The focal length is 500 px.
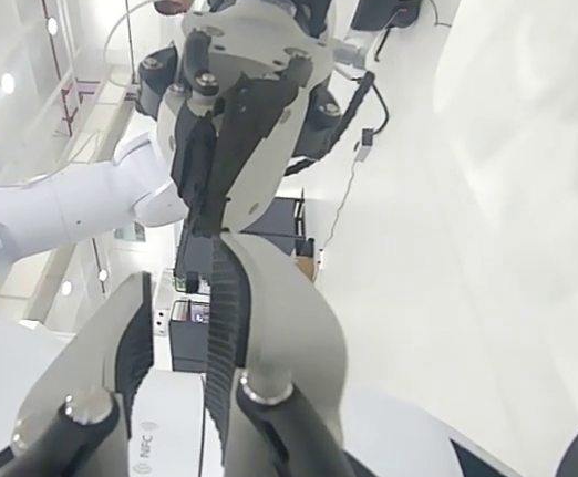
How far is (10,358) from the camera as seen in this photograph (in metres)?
0.364

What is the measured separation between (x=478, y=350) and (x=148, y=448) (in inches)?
69.03

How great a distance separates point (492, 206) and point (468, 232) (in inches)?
67.43

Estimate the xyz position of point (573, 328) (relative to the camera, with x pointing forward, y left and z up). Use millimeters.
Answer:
(341, -162, -56)

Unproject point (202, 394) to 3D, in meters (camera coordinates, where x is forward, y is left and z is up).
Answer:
(0.392, 0.074, -0.129)

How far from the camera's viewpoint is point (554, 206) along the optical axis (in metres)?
0.373

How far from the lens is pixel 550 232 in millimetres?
373

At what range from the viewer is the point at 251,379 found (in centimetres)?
8.6

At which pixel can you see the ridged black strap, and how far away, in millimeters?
(223, 327), 104 millimeters

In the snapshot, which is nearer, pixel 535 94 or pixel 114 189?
pixel 535 94

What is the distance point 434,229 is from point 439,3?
1093mm

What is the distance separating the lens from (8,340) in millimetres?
375

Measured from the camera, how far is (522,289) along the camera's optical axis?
0.394m

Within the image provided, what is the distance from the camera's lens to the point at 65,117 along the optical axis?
6285 mm

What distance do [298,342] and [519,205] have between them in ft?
1.175

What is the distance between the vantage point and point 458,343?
206.5 cm

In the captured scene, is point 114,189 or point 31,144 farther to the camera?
point 31,144

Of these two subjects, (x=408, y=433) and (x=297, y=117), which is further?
(x=408, y=433)
